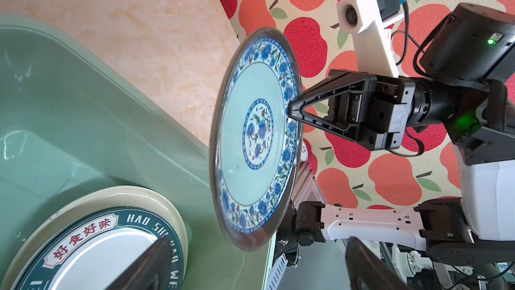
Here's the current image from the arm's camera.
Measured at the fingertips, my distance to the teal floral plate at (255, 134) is 81 millimetres.
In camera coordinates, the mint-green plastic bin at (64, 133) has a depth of 272 millimetres.
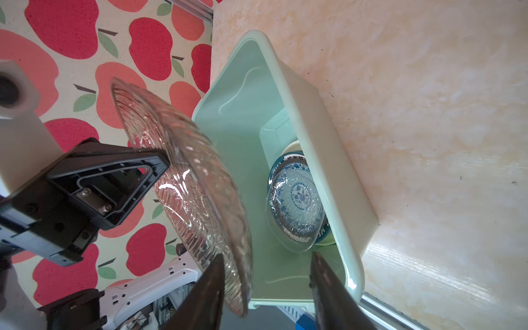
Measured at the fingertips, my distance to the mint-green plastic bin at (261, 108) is 375 millimetres.
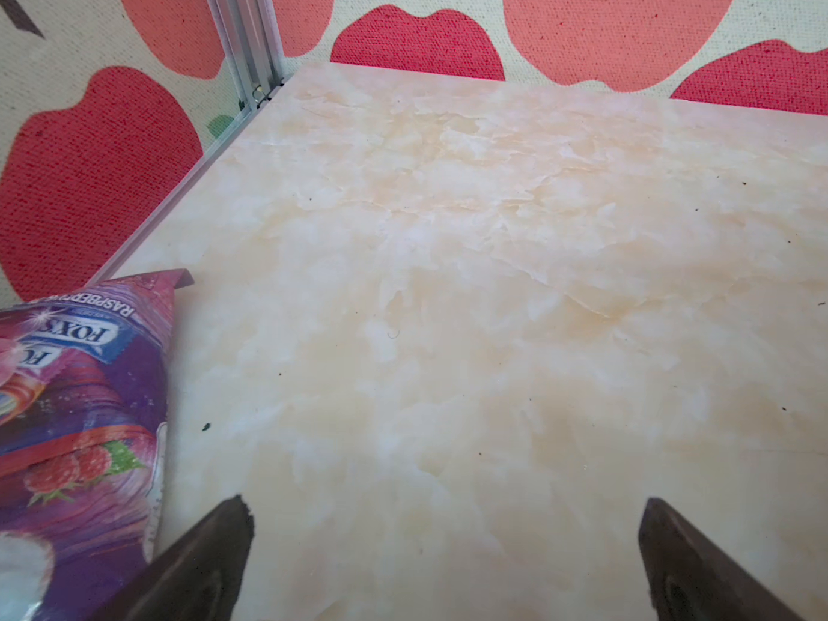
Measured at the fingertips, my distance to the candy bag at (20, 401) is 152 millimetres.
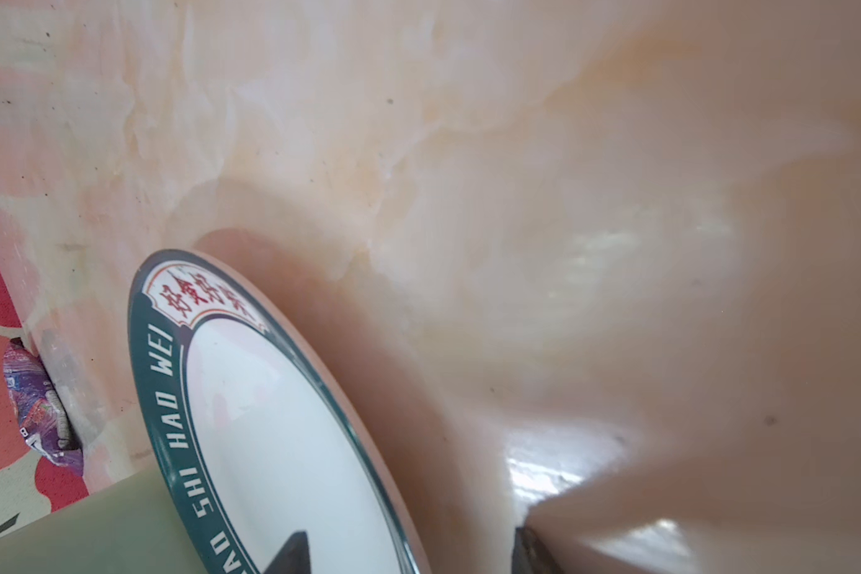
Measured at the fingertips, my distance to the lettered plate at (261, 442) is 85 millimetres.
